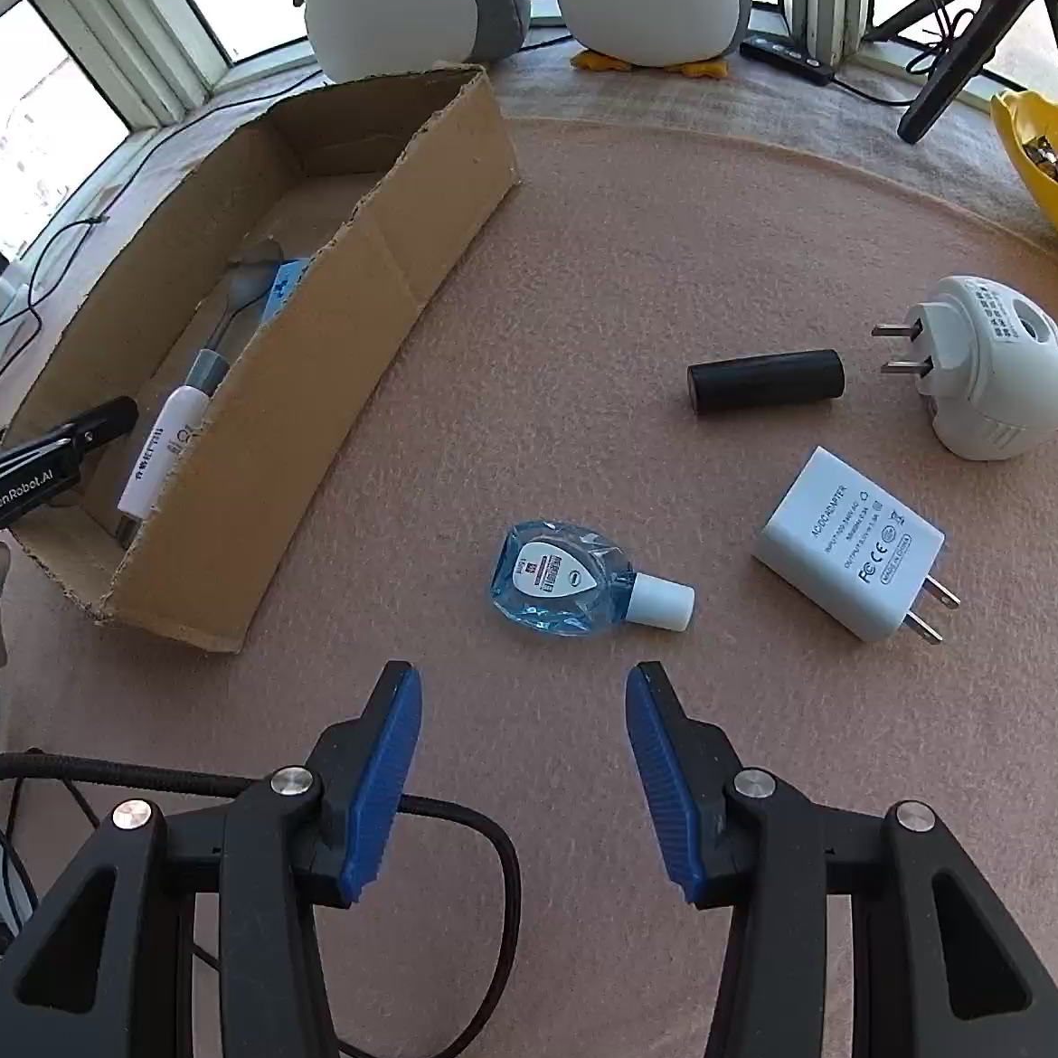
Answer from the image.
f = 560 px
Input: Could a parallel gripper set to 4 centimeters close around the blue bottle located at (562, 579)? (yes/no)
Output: yes
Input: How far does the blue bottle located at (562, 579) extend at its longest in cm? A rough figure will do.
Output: 6 centimeters
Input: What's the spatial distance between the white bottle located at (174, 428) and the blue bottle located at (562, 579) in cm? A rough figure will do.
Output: 15 centimeters
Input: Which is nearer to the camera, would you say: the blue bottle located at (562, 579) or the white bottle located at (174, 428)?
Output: the blue bottle
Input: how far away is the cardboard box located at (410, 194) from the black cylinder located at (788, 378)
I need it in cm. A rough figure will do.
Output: 14 centimeters
